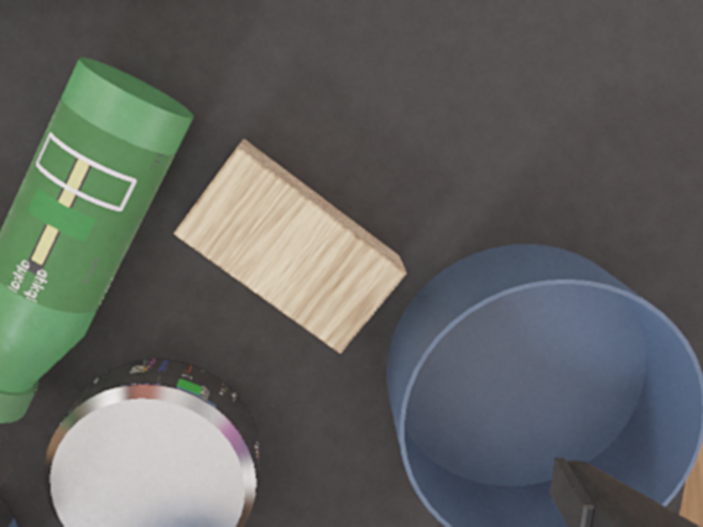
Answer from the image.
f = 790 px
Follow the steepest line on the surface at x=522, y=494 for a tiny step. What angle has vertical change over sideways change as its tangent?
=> 89 deg
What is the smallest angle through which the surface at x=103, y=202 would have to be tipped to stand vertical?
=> 64 deg
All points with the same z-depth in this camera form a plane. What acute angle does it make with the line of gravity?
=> 75 deg
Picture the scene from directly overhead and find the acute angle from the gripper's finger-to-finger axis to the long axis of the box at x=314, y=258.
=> 34 deg
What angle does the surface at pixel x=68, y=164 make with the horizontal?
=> 17 deg
